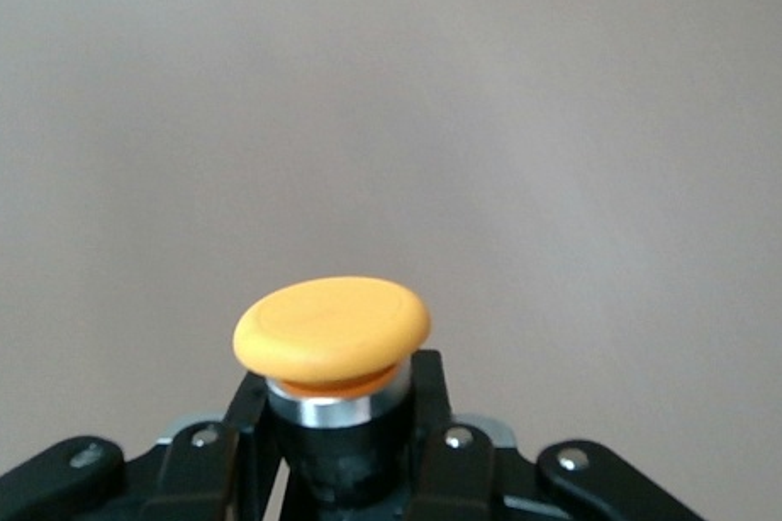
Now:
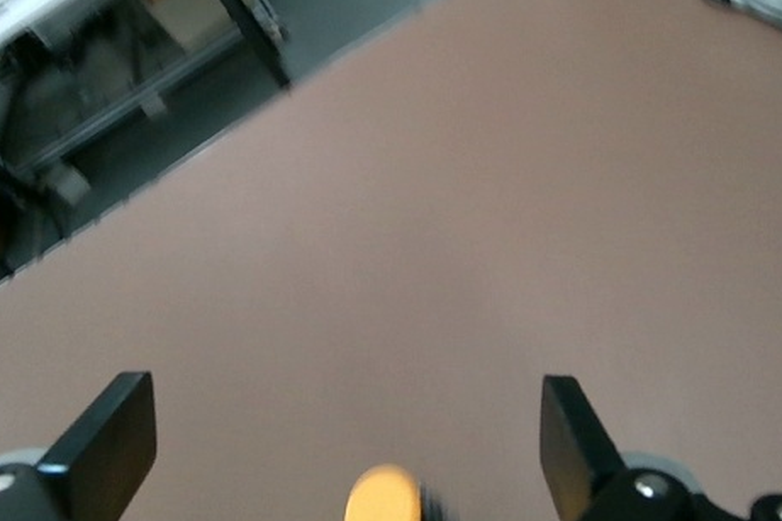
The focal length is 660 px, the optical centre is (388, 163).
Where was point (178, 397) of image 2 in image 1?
[94, 62]
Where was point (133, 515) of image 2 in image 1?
[61, 167]
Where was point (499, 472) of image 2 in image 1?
[413, 94]
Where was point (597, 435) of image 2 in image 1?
on the gripper
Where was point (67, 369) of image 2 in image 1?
out of view
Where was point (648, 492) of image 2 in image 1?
on the gripper
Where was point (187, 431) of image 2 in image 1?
[106, 91]
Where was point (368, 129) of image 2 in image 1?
out of view
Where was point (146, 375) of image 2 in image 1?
on the gripper
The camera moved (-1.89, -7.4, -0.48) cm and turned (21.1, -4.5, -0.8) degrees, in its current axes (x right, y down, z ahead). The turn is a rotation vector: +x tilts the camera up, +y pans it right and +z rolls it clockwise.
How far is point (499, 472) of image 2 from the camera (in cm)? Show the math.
In image 1: (413, 94)
Lens distortion: small
With the camera's turn undone = (413, 94) rotated by (-21.1, 4.5, 0.8) degrees = (467, 343)
Shift in y = 343 - 472 = -129 px
Pixels from centre = 343 - 163 = 180 px
Depth = (focal length * move down - pixels from centre * move ahead) / shift = (660 * (-7.4) - 180 * (-0.48)) / (-129) = (-4884 - (-86.4)) / (-129) = -4797.6 / (-129) = 37.2 cm
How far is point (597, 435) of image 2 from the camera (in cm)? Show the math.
In image 1: it moves with the camera, so can't triangulate
Depth by eye: about 12.1 cm
